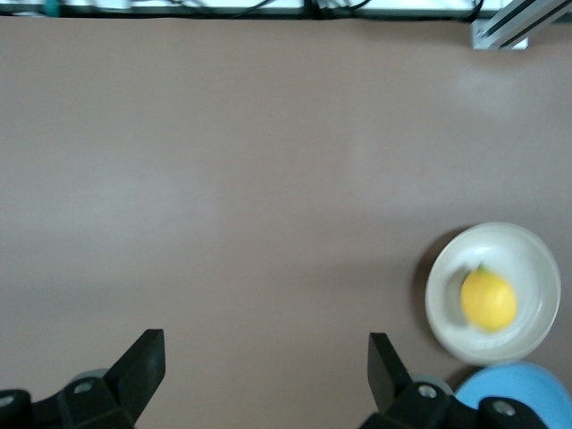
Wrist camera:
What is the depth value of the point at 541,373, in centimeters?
approx. 50.0 centimeters
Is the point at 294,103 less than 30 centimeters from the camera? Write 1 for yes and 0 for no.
0
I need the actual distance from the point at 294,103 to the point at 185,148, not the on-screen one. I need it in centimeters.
approx. 16.4 centimeters
